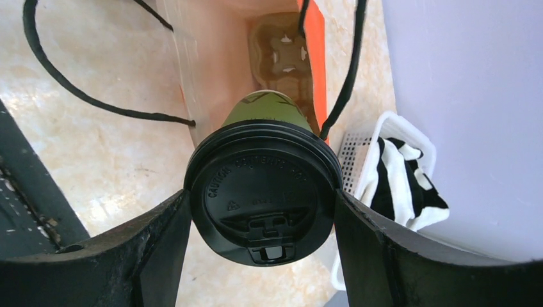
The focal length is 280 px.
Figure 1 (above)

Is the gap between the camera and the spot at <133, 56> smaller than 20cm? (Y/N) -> N
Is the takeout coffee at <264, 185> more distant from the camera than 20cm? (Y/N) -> N
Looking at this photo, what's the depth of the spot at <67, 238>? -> about 34.1cm
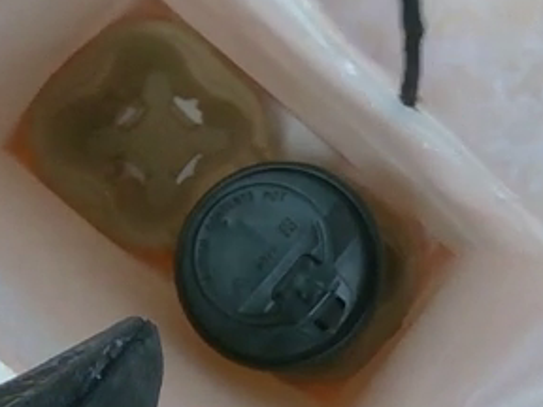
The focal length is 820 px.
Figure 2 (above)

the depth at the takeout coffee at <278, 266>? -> about 34.6cm
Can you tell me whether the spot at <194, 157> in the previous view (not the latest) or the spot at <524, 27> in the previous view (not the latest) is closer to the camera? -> the spot at <194, 157> in the previous view (not the latest)
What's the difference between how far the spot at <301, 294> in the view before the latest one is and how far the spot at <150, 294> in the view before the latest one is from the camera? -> about 51.3cm
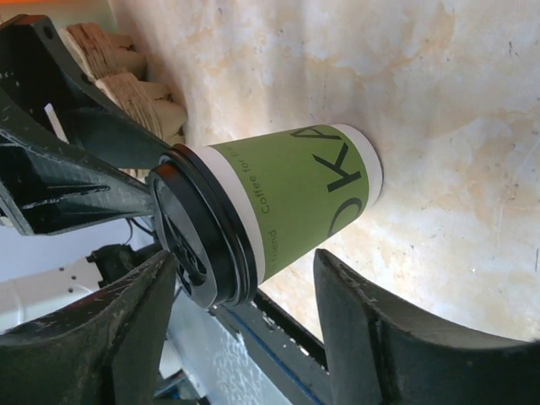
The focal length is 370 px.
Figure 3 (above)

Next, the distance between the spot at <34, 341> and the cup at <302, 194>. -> about 13.6cm
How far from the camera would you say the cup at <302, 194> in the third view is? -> about 17.9cm
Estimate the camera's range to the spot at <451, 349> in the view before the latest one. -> about 28.8cm
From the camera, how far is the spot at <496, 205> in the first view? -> about 64.3cm
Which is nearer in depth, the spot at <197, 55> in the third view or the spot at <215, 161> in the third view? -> the spot at <215, 161> in the third view
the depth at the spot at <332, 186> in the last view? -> about 19.1cm
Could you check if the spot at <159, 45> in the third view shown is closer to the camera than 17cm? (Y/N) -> N
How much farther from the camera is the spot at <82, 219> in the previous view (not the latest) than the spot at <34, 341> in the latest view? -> 38.0cm
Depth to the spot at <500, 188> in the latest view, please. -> about 17.3cm
